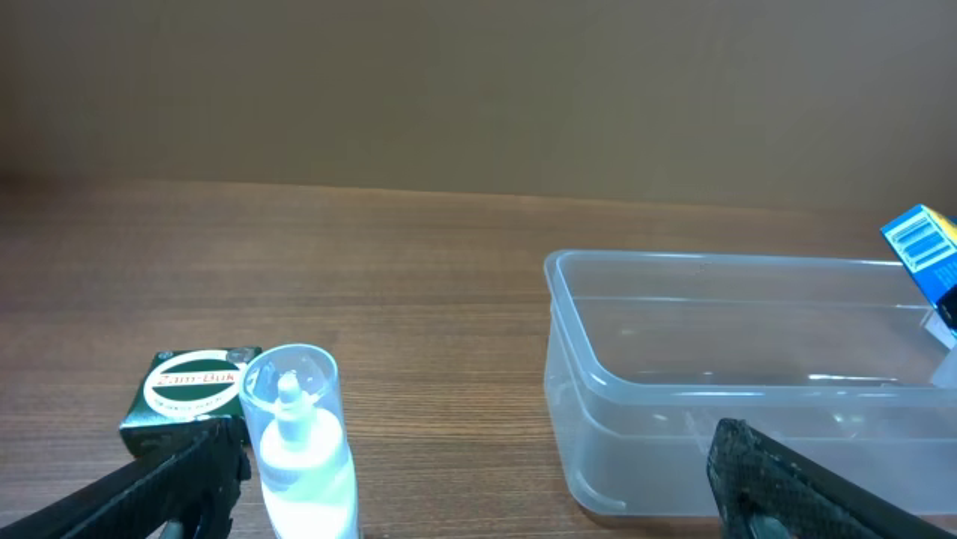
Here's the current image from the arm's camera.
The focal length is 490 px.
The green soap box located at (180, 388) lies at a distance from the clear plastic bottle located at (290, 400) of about 18 cm.
